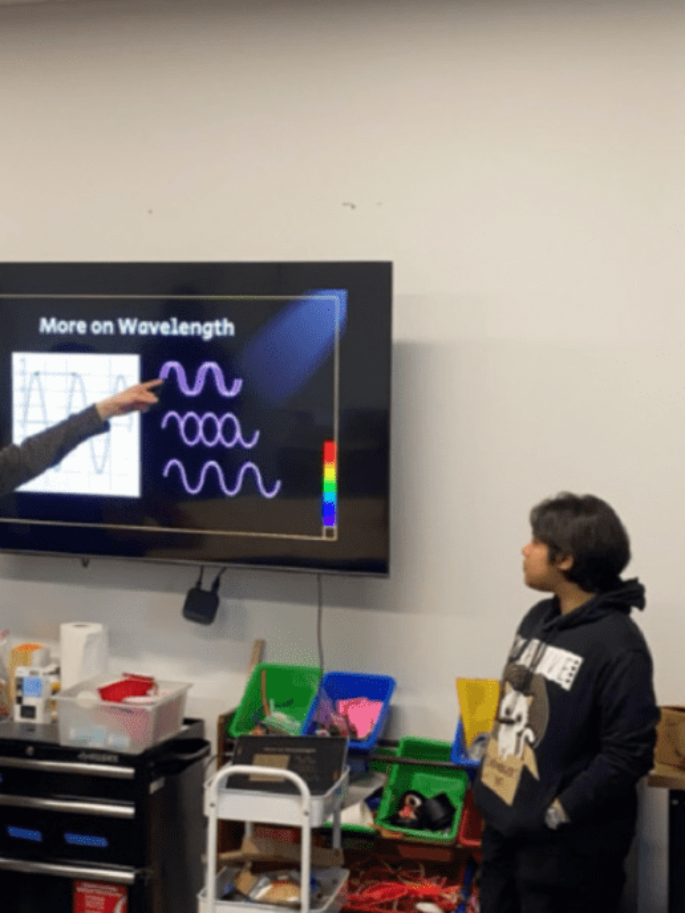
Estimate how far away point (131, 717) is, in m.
3.834
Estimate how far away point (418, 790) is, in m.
3.857
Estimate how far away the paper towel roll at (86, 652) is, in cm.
416.4
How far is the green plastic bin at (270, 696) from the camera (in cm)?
410.2
